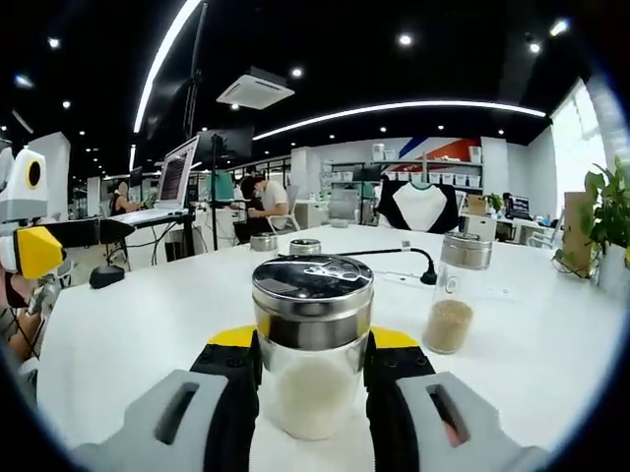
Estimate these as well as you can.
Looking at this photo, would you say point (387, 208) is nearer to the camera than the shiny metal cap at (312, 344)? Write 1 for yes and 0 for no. 0
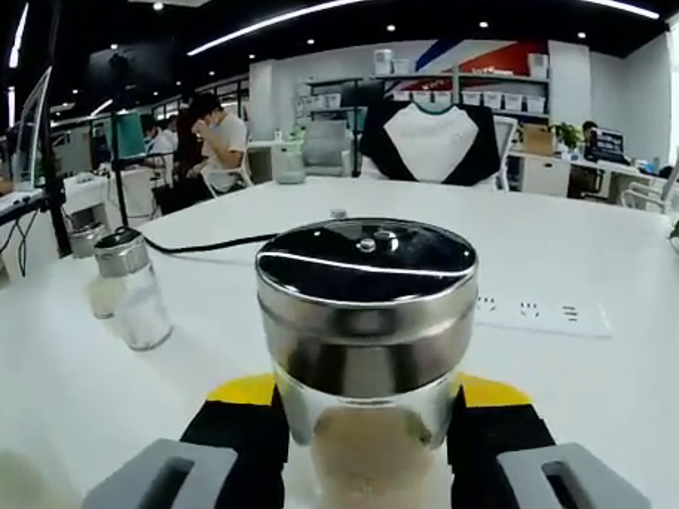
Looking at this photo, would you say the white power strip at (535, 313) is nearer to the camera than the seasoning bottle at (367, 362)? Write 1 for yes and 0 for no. 0
